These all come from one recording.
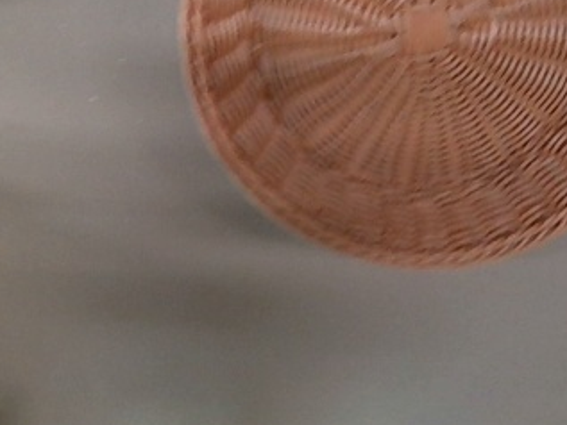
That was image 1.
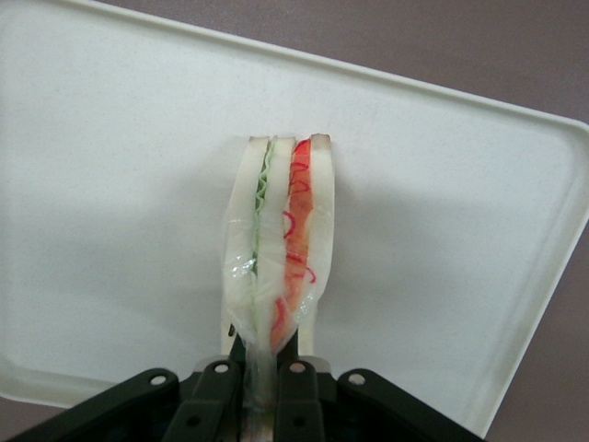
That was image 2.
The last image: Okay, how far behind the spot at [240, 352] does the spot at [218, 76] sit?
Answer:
7.4 centimeters
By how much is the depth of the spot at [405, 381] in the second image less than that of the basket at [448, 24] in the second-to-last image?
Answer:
16.7 centimeters
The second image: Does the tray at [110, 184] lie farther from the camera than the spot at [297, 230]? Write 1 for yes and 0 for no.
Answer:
1
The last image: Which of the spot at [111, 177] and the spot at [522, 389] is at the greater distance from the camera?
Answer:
the spot at [522, 389]
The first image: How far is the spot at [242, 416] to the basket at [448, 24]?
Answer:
35.7 centimeters
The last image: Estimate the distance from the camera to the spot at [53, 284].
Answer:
24.1 centimeters
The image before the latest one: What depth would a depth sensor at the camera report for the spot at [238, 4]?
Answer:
43.0 centimeters
